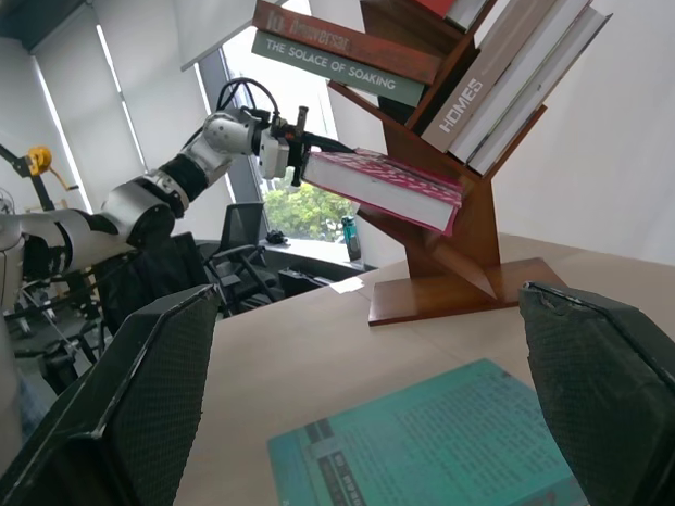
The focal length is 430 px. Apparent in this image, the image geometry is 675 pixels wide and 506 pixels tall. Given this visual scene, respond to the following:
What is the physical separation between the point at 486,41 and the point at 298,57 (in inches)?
8.92

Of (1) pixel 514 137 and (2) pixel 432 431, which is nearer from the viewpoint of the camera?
(2) pixel 432 431

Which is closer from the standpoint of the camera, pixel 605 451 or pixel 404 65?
pixel 605 451

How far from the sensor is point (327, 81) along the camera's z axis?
0.549 metres

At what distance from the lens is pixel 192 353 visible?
3.30 inches

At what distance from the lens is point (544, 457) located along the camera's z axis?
0.998 ft

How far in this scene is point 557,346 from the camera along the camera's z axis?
0.280 ft

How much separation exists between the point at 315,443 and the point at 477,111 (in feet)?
1.391

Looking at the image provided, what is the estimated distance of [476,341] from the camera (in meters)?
0.520

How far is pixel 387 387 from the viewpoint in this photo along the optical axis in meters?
0.481

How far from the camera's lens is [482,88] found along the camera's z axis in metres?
0.527

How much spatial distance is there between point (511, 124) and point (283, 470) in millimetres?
464

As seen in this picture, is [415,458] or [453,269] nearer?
[415,458]

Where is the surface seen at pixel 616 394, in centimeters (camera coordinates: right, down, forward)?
(4.3, 2.2, 6.7)

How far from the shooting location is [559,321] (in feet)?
0.277

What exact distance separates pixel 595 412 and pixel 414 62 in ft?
1.704

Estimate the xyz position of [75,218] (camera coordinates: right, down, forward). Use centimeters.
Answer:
(-28.0, -3.6, 45.1)
